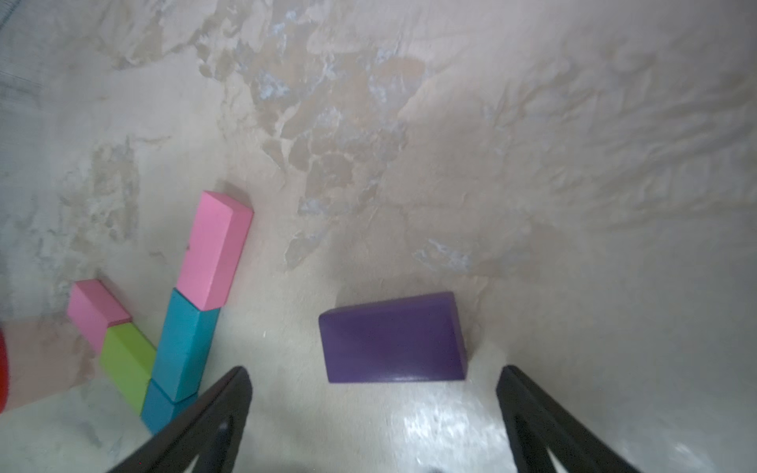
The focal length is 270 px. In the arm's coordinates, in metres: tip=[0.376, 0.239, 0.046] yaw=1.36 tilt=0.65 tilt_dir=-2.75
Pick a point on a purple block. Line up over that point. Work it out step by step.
Purple block: at (390, 340)
Spot straight below the gripper: (390, 368)
Gap right in the picture ≈ 0.000 m
Gap up in the picture ≈ 0.011 m
Picture right, in the arm's axes = (cos(yaw), sin(yaw)) = (cos(1.36), sin(1.36)) = (0.209, 0.978)
Picture up, in the arm's axes = (-sin(yaw), cos(yaw)) = (-0.978, 0.209)
Move = gap right · picture right + gap up · picture up = 0.000 · (0.209, 0.978) + 0.011 · (-0.978, 0.209) = (-0.011, 0.002) m
Goal = tip + move = (0.376, 0.239) + (-0.011, 0.002) = (0.365, 0.241) m
Distance to move = √((-0.011)² + 0.002²) = 0.011 m
Lined up already (within 0.02 m)? 0.011 < 0.02, so yes
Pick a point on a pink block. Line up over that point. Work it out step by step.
Pink block: at (222, 217)
Spot straight below the gripper: (390, 368)
Gap right in the picture ≈ -0.100 m
Gap up in the picture ≈ 0.062 m
Picture right, in the arm's axes = (cos(yaw), sin(yaw)) = (cos(1.36), sin(1.36)) = (0.209, 0.978)
Picture up, in the arm's axes = (-sin(yaw), cos(yaw)) = (-0.978, 0.209)
Move = gap right · picture right + gap up · picture up = -0.100 · (0.209, 0.978) + 0.062 · (-0.978, 0.209) = (-0.082, -0.085) m
Goal = tip + move = (0.376, 0.239) + (-0.082, -0.085) = (0.294, 0.154) m
Distance to move = √((-0.082)² + (-0.085)²) = 0.118 m
Lined up already (within 0.02 m)? 0.118 ≥ 0.02, so no
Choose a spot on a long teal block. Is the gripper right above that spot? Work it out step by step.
Long teal block: at (190, 324)
Spot straight below the gripper: (390, 368)
Gap right in the picture ≈ -0.128 m
Gap up in the picture ≈ 0.003 m
Picture right, in the arm's axes = (cos(yaw), sin(yaw)) = (cos(1.36), sin(1.36)) = (0.209, 0.978)
Picture up, in the arm's axes = (-sin(yaw), cos(yaw)) = (-0.978, 0.209)
Move = gap right · picture right + gap up · picture up = -0.128 · (0.209, 0.978) + 0.003 · (-0.978, 0.209) = (-0.030, -0.125) m
Goal = tip + move = (0.376, 0.239) + (-0.030, -0.125) = (0.346, 0.114) m
Distance to move = √((-0.030)² + (-0.125)²) = 0.129 m
Lined up (within 0.02 m)? 0.129 ≥ 0.02, so no
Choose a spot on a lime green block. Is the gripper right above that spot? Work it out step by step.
Lime green block: at (127, 355)
Spot straight below the gripper: (390, 368)
Gap right in the picture ≈ -0.196 m
Gap up in the picture ≈ -0.025 m, ignoring height (the point only appears above the landing spot because of the viewpoint)
Picture right, in the arm's axes = (cos(yaw), sin(yaw)) = (cos(1.36), sin(1.36)) = (0.209, 0.978)
Picture up, in the arm's axes = (-sin(yaw), cos(yaw)) = (-0.978, 0.209)
Move = gap right · picture right + gap up · picture up = -0.196 · (0.209, 0.978) + (-0.025) · (-0.978, 0.209) = (-0.017, -0.197) m
Goal = tip + move = (0.376, 0.239) + (-0.017, -0.197) = (0.359, 0.042) m
Distance to move = √((-0.017)² + (-0.197)²) = 0.198 m
Lined up (within 0.02 m)? 0.198 ≥ 0.02, so no
